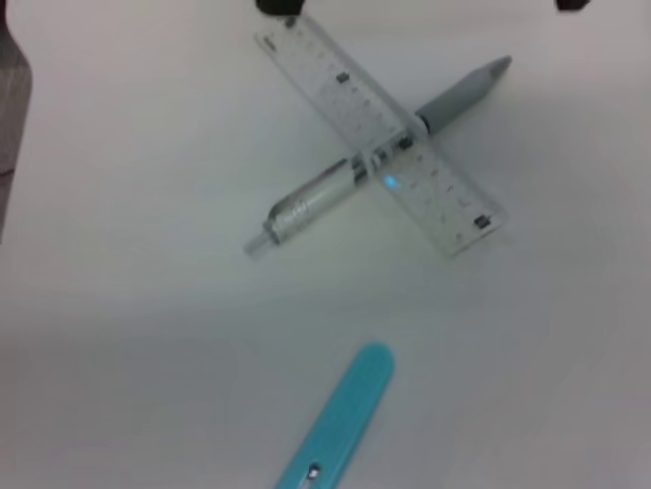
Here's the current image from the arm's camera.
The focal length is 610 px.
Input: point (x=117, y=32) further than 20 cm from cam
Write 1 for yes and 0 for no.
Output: 1
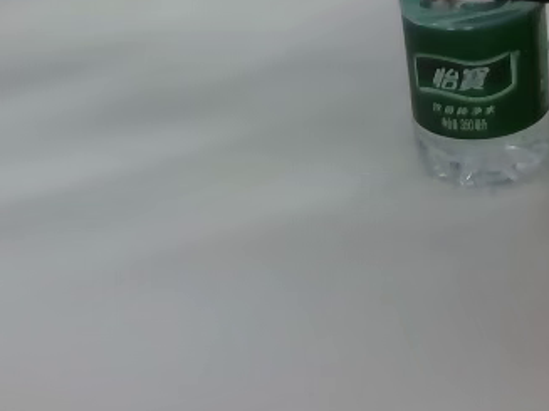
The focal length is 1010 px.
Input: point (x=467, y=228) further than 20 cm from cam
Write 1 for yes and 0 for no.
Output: 1
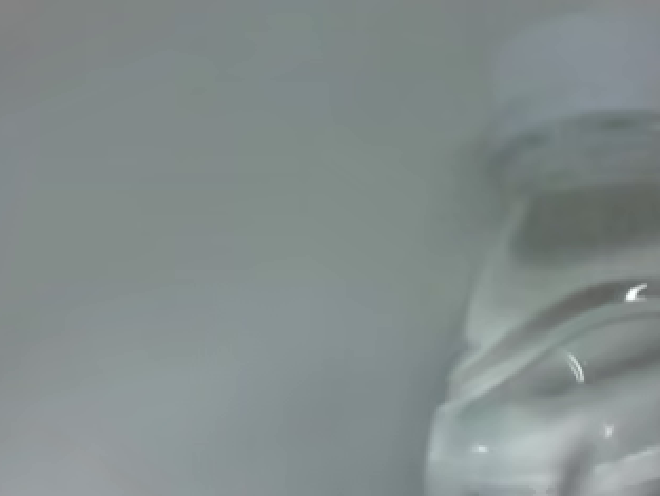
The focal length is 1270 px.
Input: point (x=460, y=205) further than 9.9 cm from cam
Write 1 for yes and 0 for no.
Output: 1
